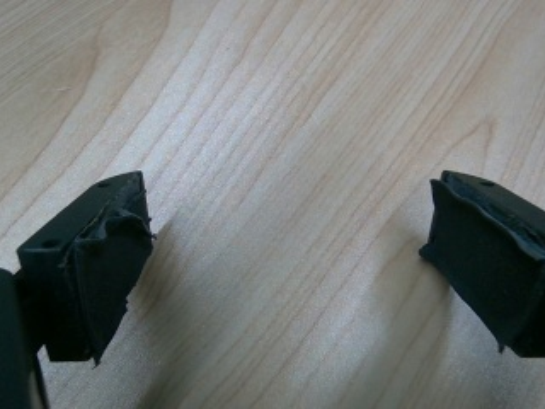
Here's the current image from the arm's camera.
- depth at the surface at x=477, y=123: 120 mm
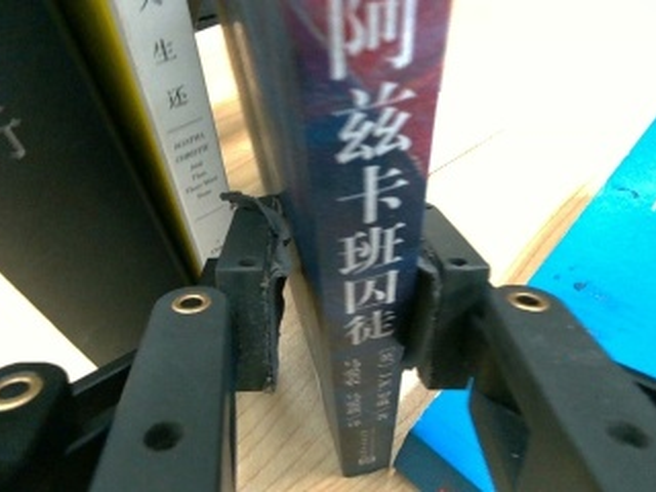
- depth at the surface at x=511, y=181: 231 mm
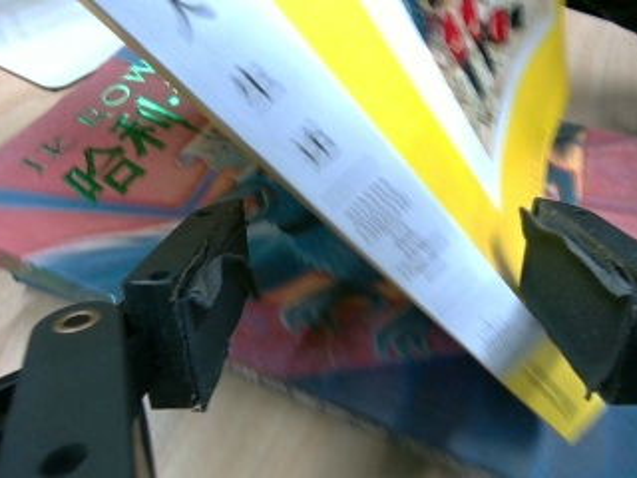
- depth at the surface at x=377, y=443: 156 mm
